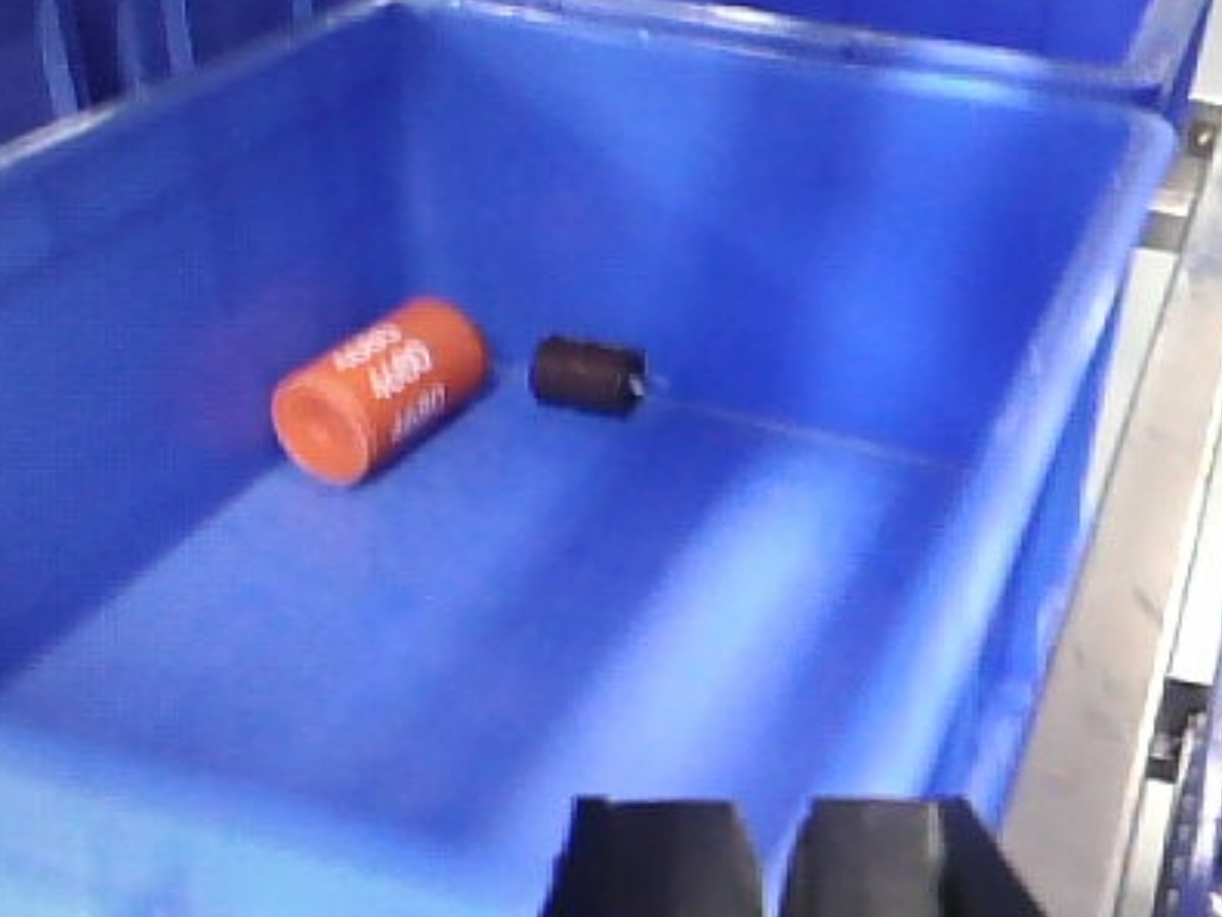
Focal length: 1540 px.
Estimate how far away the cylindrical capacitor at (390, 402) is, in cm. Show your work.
Actual size ≈ 4.6 cm
Edges: (348, 339), (415, 440)
Size in the image = sqrt((415 - 348)^2 + (440 - 339)^2) = 121 px
Depth = focal length * actual size / size in the image = 1540 * 4.6 / 121 = 58.5 cm
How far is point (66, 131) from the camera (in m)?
0.47
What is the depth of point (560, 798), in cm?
46.7
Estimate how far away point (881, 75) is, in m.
0.57
